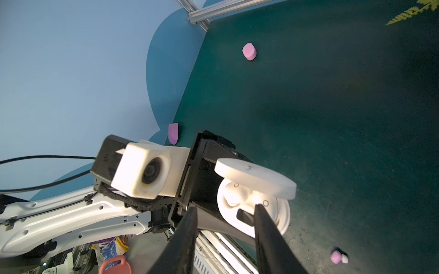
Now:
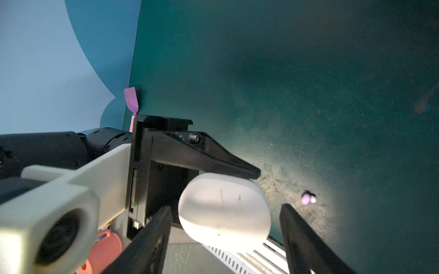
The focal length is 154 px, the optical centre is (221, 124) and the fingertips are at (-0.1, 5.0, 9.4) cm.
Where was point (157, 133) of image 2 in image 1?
[209, 140]
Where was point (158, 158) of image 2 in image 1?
[207, 157]
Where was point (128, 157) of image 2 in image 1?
[187, 155]
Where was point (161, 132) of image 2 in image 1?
[213, 140]
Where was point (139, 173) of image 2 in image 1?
[191, 168]
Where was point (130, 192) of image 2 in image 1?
[182, 182]
